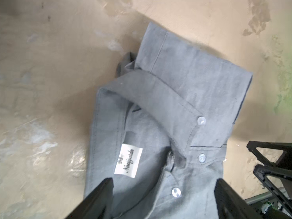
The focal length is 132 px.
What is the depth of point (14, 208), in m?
0.136
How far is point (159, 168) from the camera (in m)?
0.176
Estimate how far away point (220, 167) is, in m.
0.226
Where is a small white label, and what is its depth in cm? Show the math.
Location: (128, 159)
Edge pixels: (118, 157), (138, 163)
Size in the image = √((138 − 118)² + (163 − 157)²) = 21 px
Real size ≈ 2.5 cm
Distance from the camera = focal length × real size / size in the image = 132 × 2.5 / 21 = 15.7 cm
